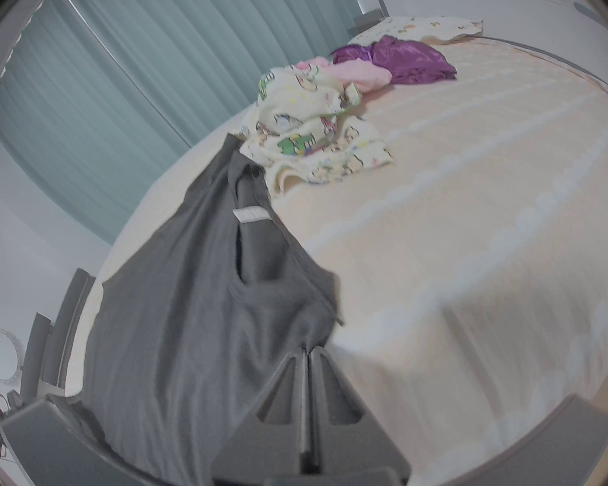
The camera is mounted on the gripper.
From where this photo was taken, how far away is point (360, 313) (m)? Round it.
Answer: 0.10 m
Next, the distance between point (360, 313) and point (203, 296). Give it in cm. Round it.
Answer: 14 cm
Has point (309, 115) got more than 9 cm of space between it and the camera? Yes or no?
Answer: Yes
